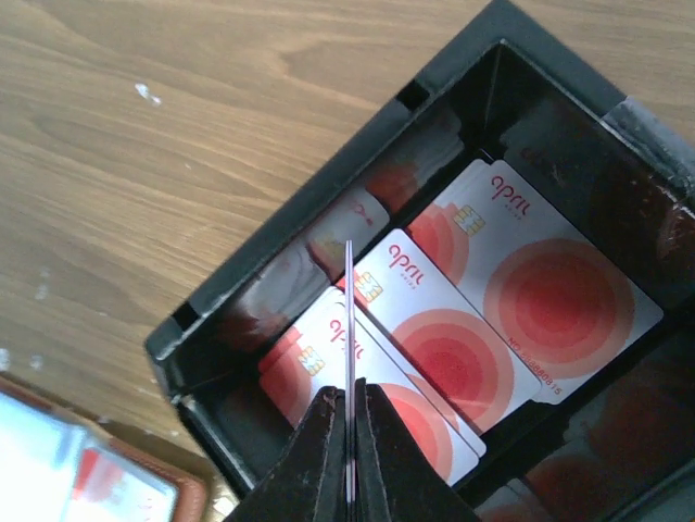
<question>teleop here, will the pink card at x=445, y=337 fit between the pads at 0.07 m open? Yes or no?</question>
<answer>Yes.</answer>
